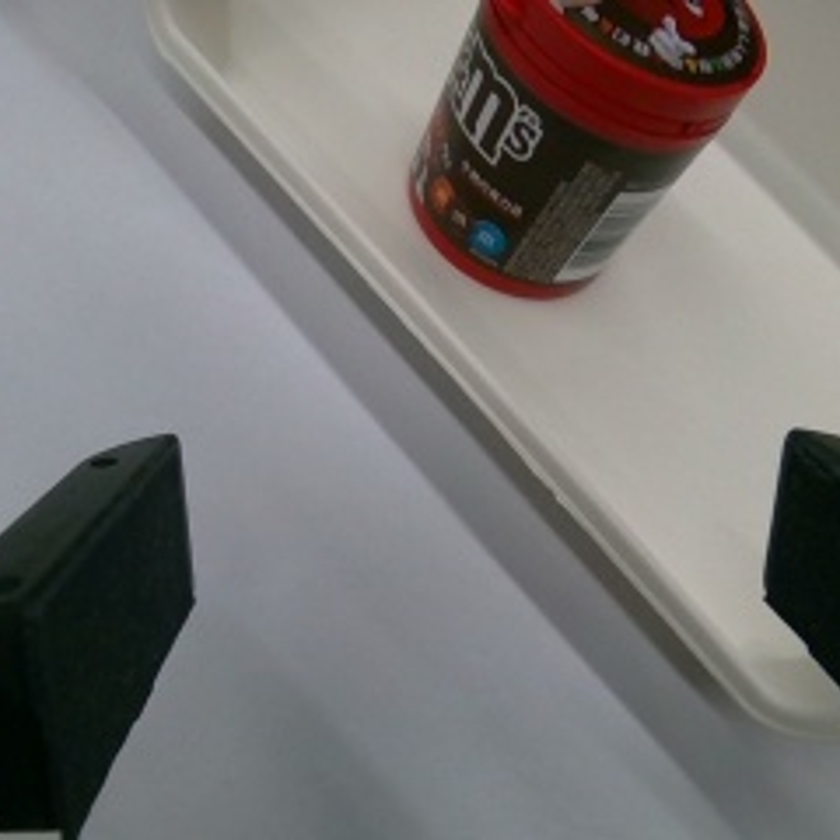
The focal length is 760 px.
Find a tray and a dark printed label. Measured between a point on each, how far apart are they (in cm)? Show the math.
Tray: pixel (645, 379), depth ~ 22.2 cm
Dark printed label: pixel (537, 194), depth ~ 18.4 cm
Gap in the image plane ~ 5.7 cm
Depth gap = 22.2 - 18.4 = 3.8 cm
Total distance = sqrt(gap in the image plane**2 + depth gap**2) = sqrt(5.7**2 + 3.8**2) = 6.9 cm
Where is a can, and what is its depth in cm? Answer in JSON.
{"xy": [593, 92], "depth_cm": 15.9}
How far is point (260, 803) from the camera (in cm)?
14.4
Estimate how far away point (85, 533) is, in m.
0.072
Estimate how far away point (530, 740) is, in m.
0.167
